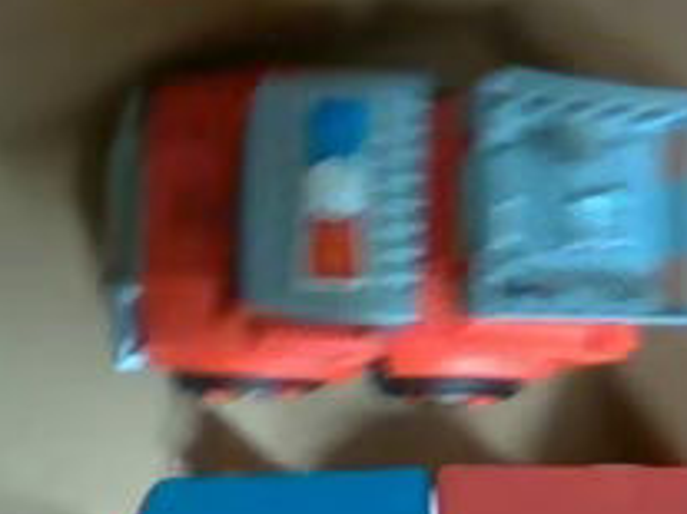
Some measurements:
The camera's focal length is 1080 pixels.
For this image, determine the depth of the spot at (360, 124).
Somewhere near 17.7cm.
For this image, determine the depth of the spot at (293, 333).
Somewhere near 18.7cm.
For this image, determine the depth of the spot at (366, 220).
Somewhere near 17.5cm.
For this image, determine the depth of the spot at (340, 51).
Somewhere near 24.2cm.
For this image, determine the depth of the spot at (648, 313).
Somewhere near 17.6cm.
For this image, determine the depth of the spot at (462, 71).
Somewhere near 25.5cm.
